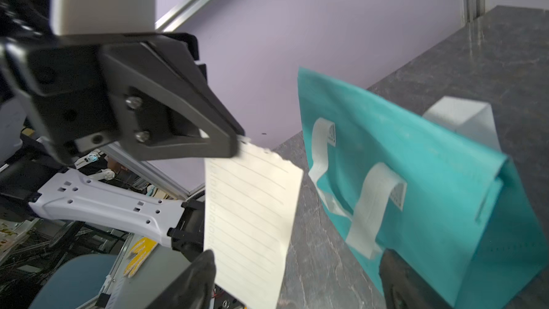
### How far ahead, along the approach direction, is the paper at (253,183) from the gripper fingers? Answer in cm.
It's 3.2 centimeters.

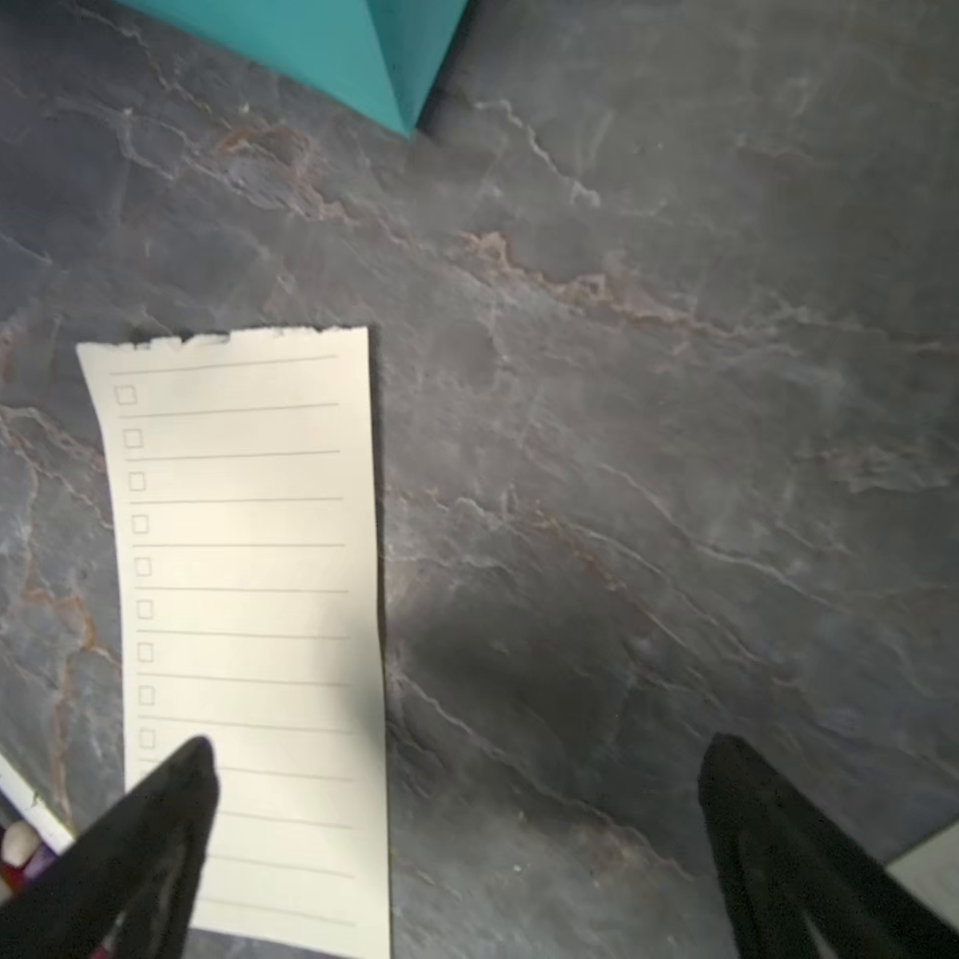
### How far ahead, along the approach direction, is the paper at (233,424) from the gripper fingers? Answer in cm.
It's 5.9 centimeters.

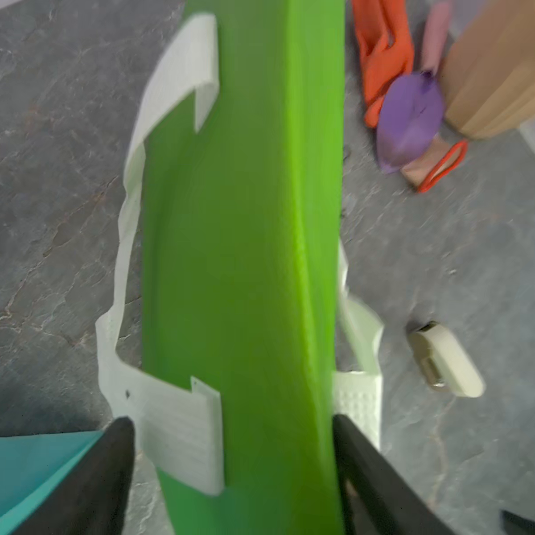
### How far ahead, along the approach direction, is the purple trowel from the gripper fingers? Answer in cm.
It's 29.6 centimeters.

